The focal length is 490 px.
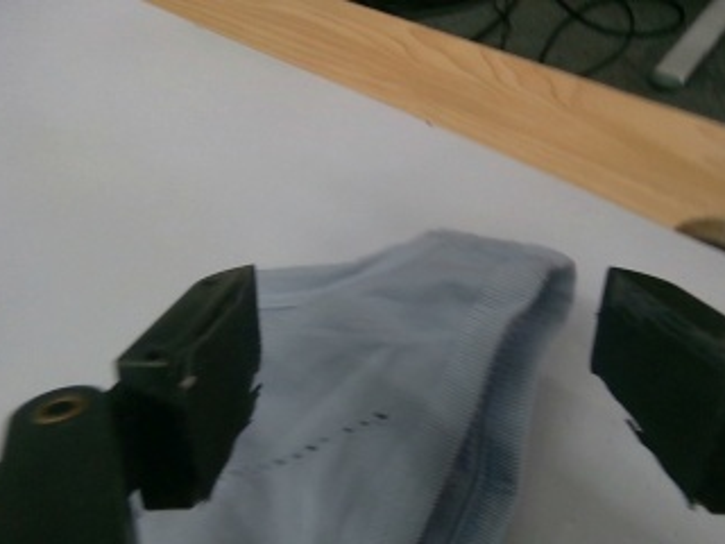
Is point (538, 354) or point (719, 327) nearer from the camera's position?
point (719, 327)

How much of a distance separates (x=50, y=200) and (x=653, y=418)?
0.302m

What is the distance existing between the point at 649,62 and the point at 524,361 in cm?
134.5

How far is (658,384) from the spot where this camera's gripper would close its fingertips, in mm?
51

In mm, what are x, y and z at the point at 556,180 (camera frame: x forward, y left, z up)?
(233, -93, 44)

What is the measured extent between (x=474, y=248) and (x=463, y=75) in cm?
17.7

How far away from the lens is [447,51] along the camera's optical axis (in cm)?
33.0

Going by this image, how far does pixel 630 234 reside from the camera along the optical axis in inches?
8.32

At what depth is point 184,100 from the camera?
1.012ft

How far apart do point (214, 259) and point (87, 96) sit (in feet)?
0.586

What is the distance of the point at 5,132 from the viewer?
1.040 feet

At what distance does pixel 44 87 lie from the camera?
1.109 feet

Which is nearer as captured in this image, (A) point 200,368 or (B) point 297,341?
(A) point 200,368

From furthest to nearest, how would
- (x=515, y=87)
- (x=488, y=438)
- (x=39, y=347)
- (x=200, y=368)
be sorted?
(x=515, y=87), (x=39, y=347), (x=488, y=438), (x=200, y=368)

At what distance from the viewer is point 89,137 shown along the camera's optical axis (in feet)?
0.992

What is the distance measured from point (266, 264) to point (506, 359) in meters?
0.118

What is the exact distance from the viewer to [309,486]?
15.6cm

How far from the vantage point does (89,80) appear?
1.100 feet

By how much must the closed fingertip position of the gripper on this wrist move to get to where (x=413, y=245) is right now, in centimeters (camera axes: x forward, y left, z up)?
(8.3, -0.8, 1.7)

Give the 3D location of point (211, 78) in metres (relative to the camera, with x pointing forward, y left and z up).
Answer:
(0.317, 0.096, 0.124)

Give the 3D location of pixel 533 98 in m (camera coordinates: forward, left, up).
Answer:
(0.294, -0.104, 0.105)

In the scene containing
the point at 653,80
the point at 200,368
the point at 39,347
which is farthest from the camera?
the point at 653,80

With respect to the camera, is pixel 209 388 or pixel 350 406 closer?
pixel 209 388

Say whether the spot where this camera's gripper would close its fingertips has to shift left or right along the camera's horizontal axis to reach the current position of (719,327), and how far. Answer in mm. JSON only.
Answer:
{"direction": "right", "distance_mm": 41}

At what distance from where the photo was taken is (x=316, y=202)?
24.6 cm

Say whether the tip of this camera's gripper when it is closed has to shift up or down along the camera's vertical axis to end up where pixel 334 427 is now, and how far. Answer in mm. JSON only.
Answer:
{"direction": "down", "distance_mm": 45}

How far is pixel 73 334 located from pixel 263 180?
11.5cm
